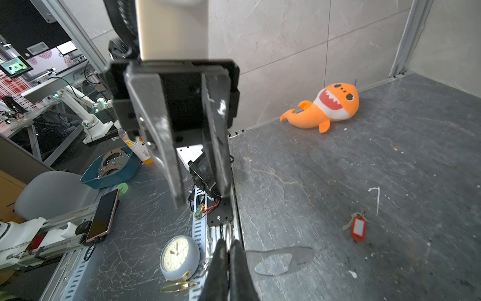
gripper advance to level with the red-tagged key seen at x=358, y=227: 17.7 cm
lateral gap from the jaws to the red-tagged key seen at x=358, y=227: Right: 26.8 cm
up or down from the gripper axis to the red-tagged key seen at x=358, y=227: Down
